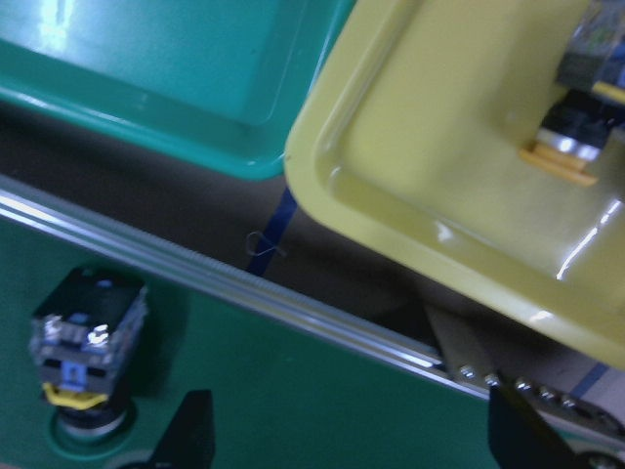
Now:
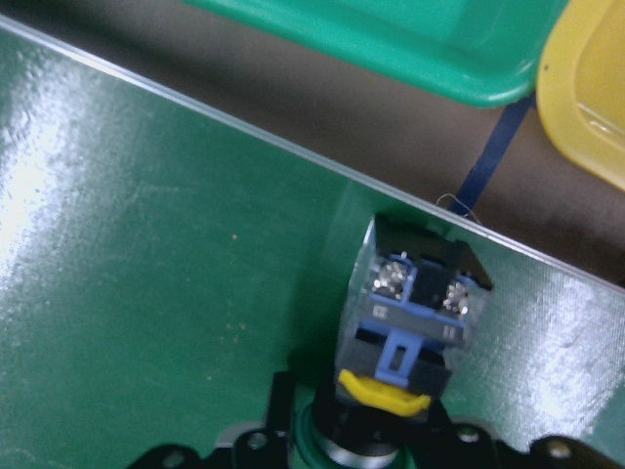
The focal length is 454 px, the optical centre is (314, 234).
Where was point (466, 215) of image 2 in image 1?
[270, 249]
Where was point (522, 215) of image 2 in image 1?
[319, 249]
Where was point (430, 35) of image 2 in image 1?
[222, 115]
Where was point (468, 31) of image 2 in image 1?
[253, 113]
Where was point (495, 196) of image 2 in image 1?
[294, 235]
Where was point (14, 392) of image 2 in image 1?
out of view
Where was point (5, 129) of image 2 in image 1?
out of view
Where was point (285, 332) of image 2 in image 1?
hidden
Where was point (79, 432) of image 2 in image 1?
out of view
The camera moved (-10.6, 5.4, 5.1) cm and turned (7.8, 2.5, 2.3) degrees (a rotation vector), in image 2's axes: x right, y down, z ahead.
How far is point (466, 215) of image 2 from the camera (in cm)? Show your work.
Match in image 1: (270, 249)
Lens distortion: small
With the camera's turn undone = (270, 249) rotated by (-7.8, -2.5, -2.3) degrees = (251, 314)
Shift in x = 251 − 466 = -215 px
Pixels from centre = 251 − 314 = -63 px
Depth = (focal length × move right − pixels from centre × move ahead) / shift = (454 × (-10.6) − (-63) × 5.1) / (-215) = (-4812.4 − (-321.3)) / (-215) = -4491.1 / (-215) = 20.9 cm
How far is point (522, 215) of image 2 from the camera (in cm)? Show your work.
Match in image 1: (319, 249)
Lens distortion: small
With the camera's turn undone = (319, 249) rotated by (-7.8, -2.5, -2.3) degrees = (301, 312)
Shift in x = 301 − 522 = -221 px
Pixels from centre = 301 − 314 = -13 px
Depth = (focal length × move right − pixels from centre × move ahead) / shift = (454 × (-10.6) − (-13) × 5.1) / (-221) = (-4812.4 − (-66.3)) / (-221) = -4746.1 / (-221) = 21.5 cm
